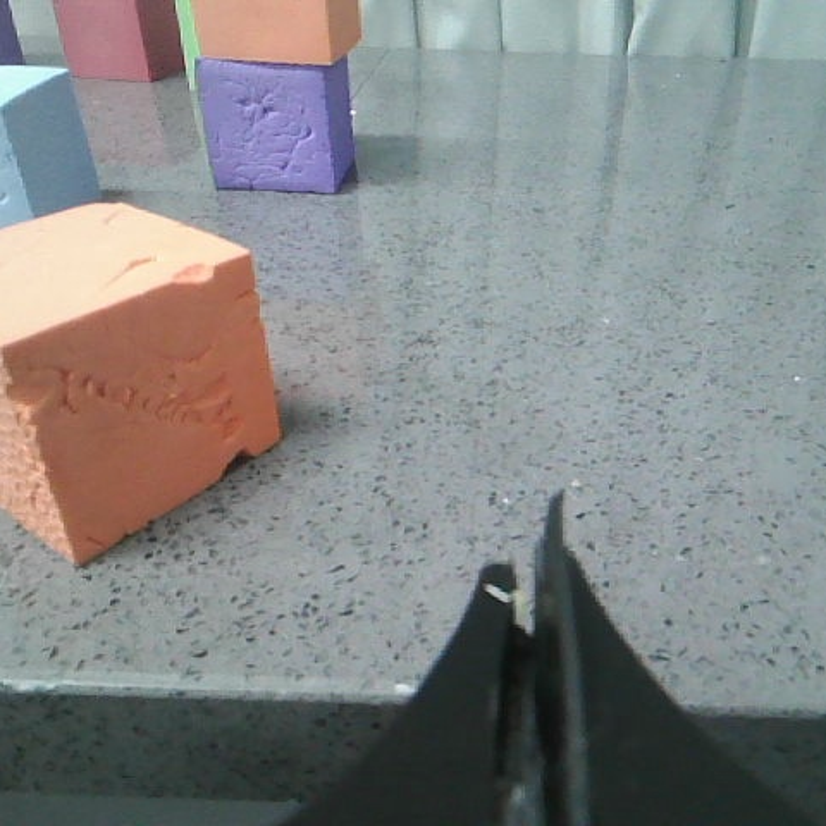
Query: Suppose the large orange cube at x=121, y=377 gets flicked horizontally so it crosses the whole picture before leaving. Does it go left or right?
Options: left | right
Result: right
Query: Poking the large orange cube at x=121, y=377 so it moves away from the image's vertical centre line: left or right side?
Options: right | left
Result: right
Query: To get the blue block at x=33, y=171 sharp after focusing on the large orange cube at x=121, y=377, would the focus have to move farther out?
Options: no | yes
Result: yes
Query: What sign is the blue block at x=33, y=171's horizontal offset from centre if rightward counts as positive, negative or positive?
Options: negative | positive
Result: negative
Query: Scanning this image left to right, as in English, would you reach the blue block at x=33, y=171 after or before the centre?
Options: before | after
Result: before
